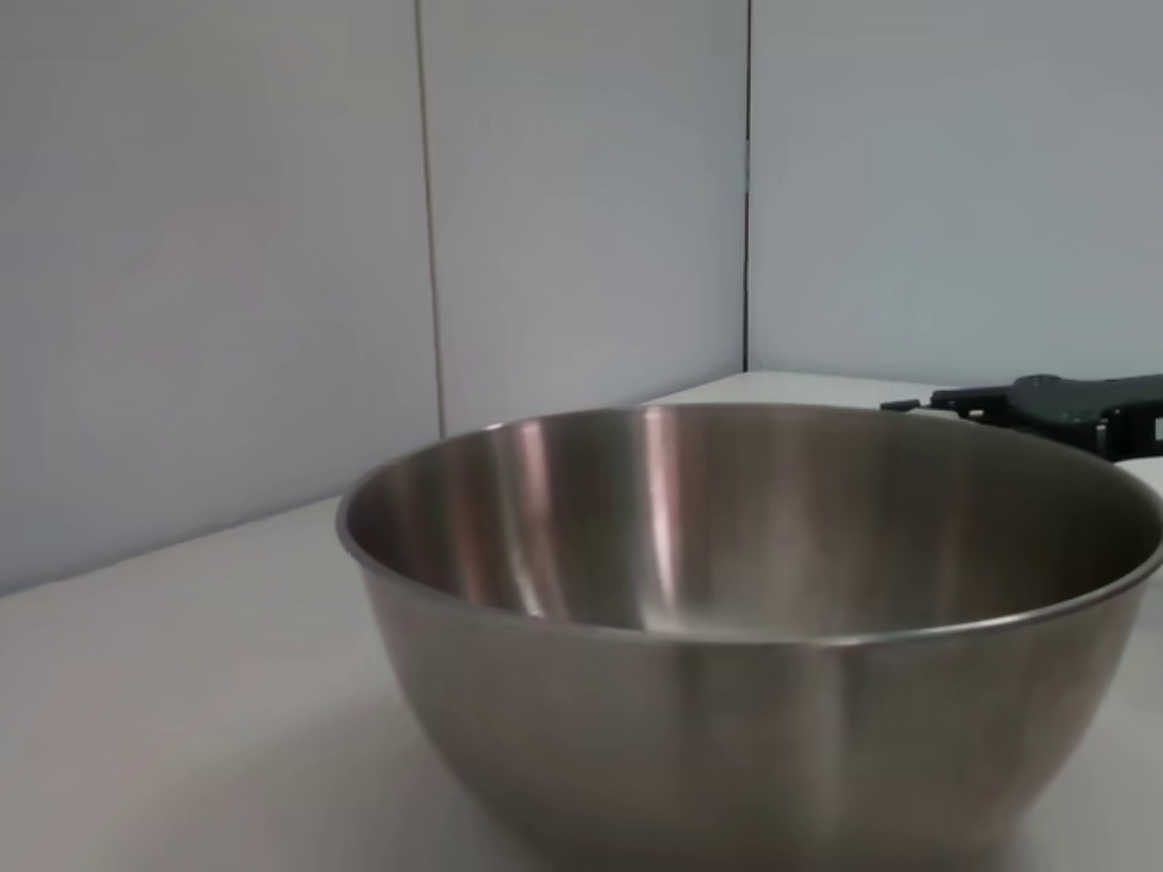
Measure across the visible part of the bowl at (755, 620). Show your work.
True span ≈ 16.3 cm
Opposite edges: (384, 637), (1127, 637)
Span in pixels = 1127 - 384 = 743 px
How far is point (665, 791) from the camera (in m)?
0.22
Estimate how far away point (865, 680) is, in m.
0.21
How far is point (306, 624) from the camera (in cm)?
45.8
